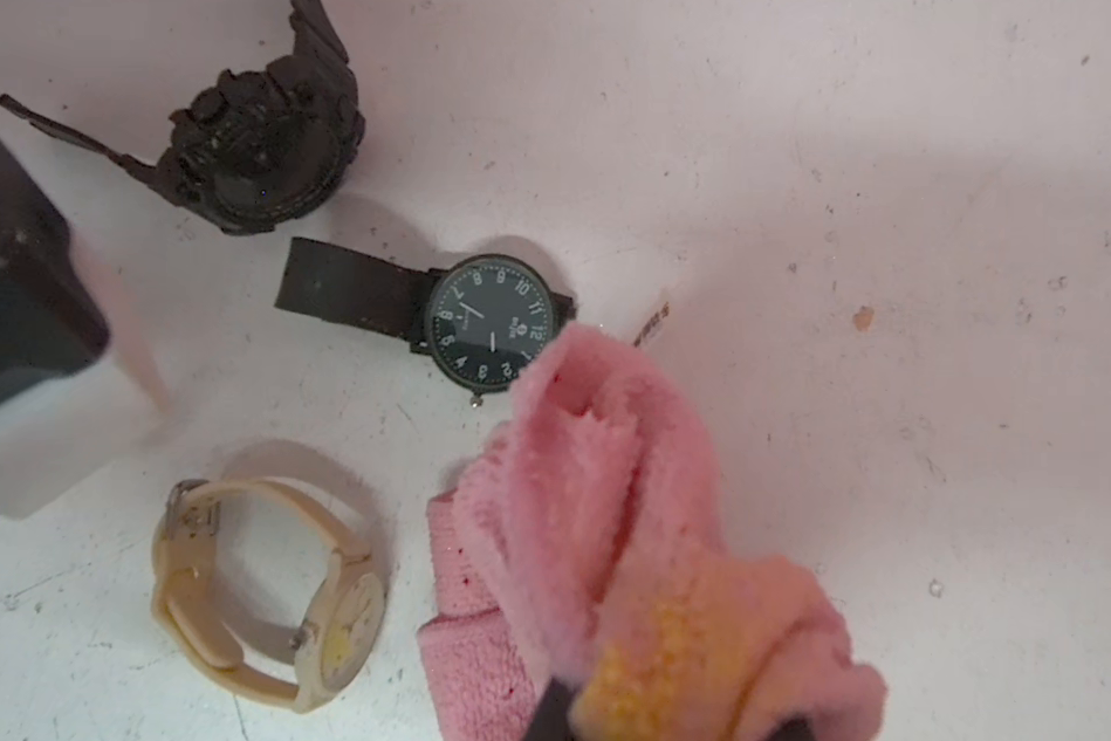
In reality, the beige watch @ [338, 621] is 6.8 centimeters wide.
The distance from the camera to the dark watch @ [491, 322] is 24.2 centimeters.
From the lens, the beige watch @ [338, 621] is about 21.4 centimeters away.
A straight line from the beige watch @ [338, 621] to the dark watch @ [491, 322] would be 8.6 centimeters long.
